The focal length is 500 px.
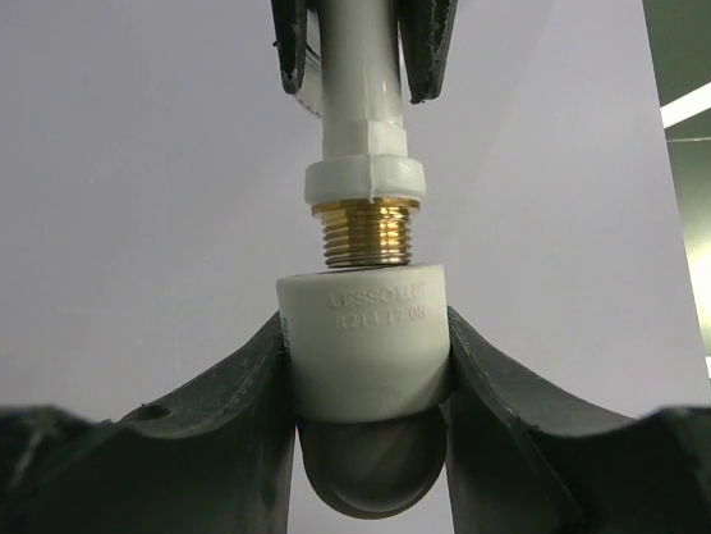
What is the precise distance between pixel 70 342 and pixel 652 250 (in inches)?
29.88

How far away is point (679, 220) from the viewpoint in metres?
0.70

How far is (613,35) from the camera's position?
0.72 m

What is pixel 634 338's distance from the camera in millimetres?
670

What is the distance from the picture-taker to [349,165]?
4.13 inches

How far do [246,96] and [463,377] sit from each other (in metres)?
0.61

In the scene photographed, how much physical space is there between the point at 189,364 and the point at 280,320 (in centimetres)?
51.8

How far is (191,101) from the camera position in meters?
0.62

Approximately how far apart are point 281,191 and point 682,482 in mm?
614

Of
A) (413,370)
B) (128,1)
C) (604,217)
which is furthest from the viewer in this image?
(604,217)

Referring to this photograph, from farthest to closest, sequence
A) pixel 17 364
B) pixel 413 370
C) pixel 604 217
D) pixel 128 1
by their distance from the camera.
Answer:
pixel 604 217 → pixel 128 1 → pixel 17 364 → pixel 413 370

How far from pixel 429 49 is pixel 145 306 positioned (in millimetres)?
560

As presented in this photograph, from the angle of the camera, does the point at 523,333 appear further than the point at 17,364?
Yes

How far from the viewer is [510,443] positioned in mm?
65

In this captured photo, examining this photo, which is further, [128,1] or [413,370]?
[128,1]

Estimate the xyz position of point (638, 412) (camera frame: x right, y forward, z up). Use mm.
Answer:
(382, 659, -197)

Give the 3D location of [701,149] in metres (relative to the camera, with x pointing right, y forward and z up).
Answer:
(1.011, 1.404, 0.343)

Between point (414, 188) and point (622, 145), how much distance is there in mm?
715

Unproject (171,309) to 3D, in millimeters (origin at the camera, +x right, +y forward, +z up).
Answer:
(-215, 597, -49)

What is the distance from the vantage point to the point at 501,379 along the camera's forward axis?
0.291 feet

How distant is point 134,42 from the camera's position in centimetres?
62.3

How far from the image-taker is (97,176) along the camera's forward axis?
601 mm

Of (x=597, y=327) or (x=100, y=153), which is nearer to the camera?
(x=100, y=153)
